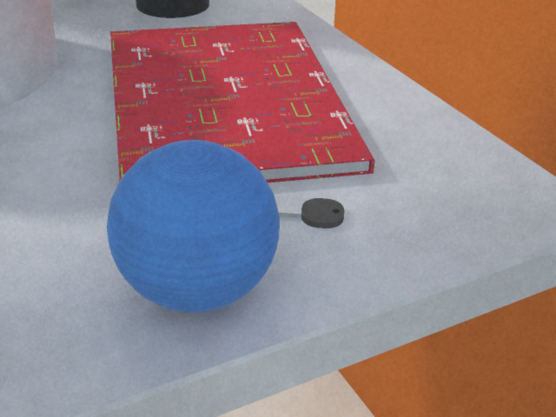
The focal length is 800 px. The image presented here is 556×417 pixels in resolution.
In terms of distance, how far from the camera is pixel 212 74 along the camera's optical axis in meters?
0.525

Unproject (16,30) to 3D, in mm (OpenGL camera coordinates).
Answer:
(-160, 109, -488)

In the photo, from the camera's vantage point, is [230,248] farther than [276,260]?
No

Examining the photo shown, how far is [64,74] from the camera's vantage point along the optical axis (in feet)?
1.777

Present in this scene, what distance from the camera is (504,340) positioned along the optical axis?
1051mm

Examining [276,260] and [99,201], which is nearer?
[276,260]

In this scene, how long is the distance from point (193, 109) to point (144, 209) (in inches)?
7.32

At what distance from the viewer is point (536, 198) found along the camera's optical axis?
42.9 centimetres

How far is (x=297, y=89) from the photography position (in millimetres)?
509

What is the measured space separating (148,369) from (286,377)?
6.2 centimetres

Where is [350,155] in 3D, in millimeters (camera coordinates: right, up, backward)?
(40, 29, -443)

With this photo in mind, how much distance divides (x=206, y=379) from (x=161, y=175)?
3.31 inches

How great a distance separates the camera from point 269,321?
345 millimetres

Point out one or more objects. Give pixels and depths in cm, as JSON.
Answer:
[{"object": "ball", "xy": [193, 226], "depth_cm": 30.3}]

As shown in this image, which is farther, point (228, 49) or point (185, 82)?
point (228, 49)

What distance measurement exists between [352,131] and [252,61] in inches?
4.46

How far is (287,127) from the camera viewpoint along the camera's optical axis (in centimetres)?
46.8

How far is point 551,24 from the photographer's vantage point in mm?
841
